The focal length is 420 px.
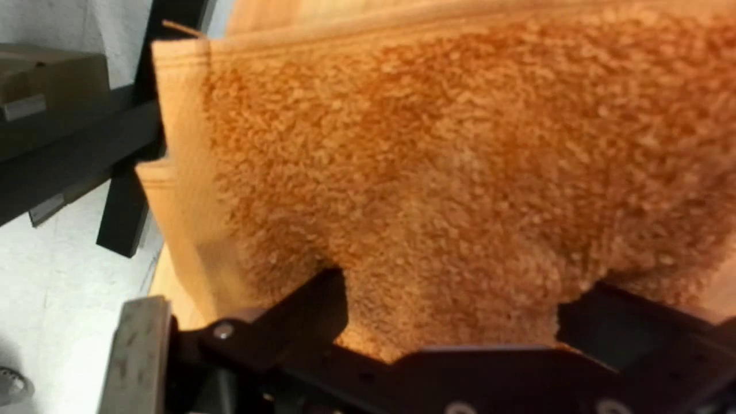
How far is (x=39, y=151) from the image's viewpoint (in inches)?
17.10

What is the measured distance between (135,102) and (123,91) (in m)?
0.04

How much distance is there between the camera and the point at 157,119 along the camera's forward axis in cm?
68.8

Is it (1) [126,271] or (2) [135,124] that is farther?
(1) [126,271]

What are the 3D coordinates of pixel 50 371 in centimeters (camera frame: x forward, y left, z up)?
(102.6, 76.9, -39.9)

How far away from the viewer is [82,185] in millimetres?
656

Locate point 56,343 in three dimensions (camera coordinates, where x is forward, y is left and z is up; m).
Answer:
(0.986, 0.727, -0.319)

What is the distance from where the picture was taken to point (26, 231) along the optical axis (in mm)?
857

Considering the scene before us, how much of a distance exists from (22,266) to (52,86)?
531 millimetres

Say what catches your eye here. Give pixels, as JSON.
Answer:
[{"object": "thin strand", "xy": [184, 30]}]

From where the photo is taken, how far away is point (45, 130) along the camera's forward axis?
0.46m

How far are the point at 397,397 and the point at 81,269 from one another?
1023 mm

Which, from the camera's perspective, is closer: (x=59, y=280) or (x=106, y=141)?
(x=106, y=141)

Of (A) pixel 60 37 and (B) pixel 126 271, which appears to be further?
(B) pixel 126 271

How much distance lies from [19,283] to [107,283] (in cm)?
20.1

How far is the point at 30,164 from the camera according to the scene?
0.42m

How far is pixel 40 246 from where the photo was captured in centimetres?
87.3

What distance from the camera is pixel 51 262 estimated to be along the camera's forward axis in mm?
887
